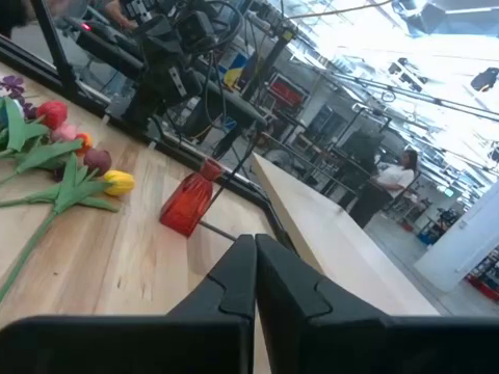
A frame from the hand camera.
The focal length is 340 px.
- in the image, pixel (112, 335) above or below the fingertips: Below.
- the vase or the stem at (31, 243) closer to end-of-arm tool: The stem.
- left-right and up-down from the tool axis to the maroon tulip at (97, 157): Left by 7.2 in / down by 2.6 in.
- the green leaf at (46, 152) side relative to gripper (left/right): Left.
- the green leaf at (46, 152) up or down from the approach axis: Down.
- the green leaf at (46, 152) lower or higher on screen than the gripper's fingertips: Higher.
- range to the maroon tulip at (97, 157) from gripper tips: 15.8 in.
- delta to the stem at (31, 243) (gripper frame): Left by 7.4 in / down by 4.0 in / forward by 7.0 in.
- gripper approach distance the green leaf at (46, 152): 11.8 in.
